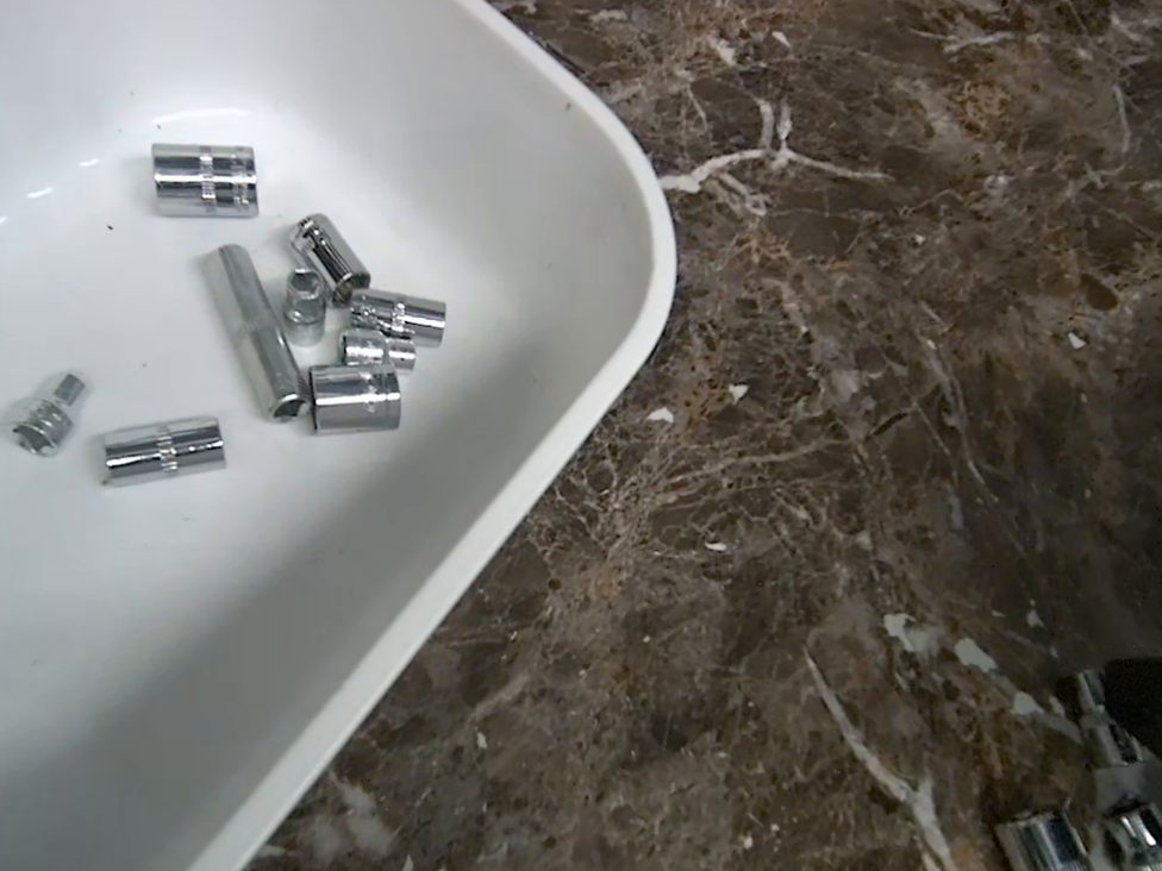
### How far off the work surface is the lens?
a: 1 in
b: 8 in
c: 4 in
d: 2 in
b

